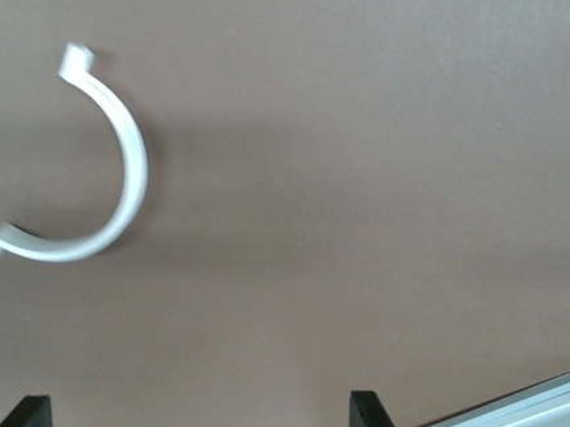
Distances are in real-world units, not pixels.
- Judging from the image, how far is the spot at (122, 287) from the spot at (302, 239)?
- roughly 0.163 metres
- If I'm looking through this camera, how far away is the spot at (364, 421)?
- roughly 0.133 metres
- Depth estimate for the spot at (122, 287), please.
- roughly 0.440 metres
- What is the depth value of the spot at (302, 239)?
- roughly 0.425 metres
